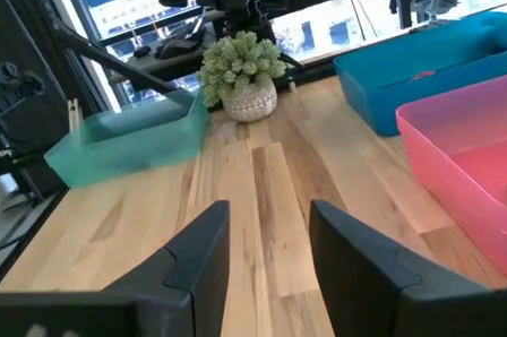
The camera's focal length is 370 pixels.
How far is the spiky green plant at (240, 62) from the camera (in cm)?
59.9
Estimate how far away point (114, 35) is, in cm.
308.4
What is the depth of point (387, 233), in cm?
31.5
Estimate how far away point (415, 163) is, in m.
0.360
